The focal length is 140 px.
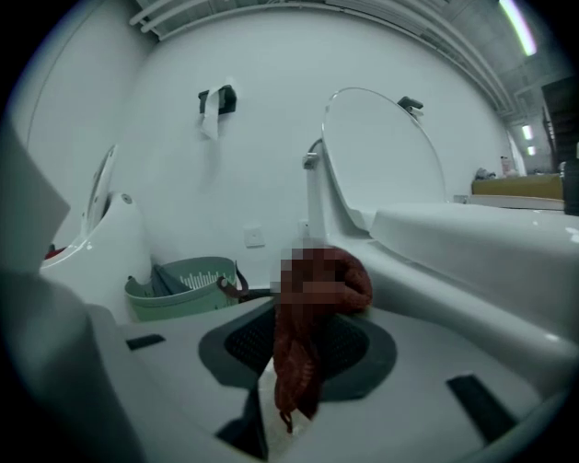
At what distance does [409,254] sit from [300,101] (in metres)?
0.828

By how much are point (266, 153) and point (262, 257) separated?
487 millimetres

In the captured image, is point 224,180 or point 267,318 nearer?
point 267,318

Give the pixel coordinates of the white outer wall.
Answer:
(457, 272)

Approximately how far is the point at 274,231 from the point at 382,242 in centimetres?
52.7

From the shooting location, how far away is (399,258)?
0.336 feet

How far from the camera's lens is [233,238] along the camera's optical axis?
25.16 inches

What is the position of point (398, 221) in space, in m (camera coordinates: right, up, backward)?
(0.096, 0.009, -0.103)

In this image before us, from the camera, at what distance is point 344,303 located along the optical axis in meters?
0.076

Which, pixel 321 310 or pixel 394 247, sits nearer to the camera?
pixel 321 310

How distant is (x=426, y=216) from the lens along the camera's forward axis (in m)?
0.073

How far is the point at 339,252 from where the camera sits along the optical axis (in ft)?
0.312

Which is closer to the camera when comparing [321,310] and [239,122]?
[321,310]

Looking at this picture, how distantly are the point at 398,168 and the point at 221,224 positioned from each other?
0.697 meters

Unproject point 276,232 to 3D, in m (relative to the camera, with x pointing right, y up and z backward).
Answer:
(-0.059, -0.004, -0.633)

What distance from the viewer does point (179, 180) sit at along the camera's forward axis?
0.602m

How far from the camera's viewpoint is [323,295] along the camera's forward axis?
81 millimetres

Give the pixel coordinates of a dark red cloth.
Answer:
(306,363)

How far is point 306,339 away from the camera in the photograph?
8.4 centimetres
